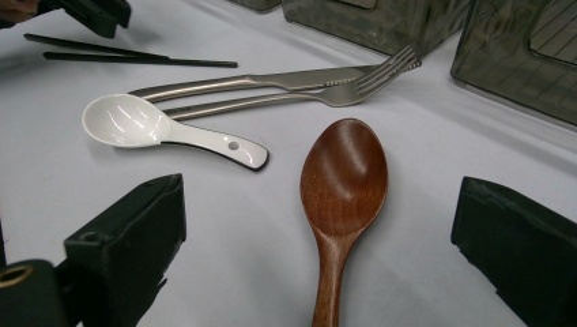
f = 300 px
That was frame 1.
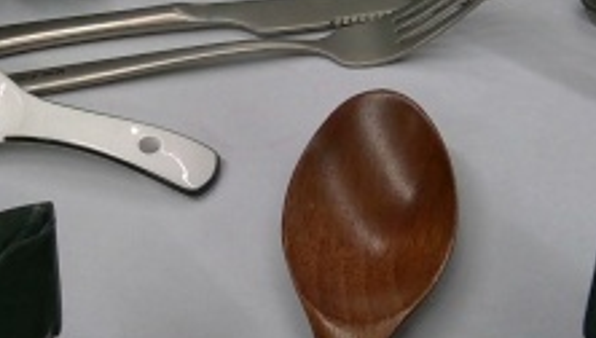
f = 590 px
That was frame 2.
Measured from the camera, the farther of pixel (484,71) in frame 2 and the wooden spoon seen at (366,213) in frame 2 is pixel (484,71) in frame 2.
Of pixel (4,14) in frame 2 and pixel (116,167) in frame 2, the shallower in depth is pixel (116,167) in frame 2.
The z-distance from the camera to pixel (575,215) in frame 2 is 14.8 centimetres.
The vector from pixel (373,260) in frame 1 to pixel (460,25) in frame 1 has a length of 20.3 centimetres.
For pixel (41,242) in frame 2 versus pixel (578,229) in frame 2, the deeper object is pixel (578,229) in frame 2.
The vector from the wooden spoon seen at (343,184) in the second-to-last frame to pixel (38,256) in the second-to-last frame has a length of 16.4 centimetres.
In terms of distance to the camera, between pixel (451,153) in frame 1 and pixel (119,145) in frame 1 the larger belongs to pixel (119,145) in frame 1.
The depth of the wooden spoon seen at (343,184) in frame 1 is 14.2 centimetres.
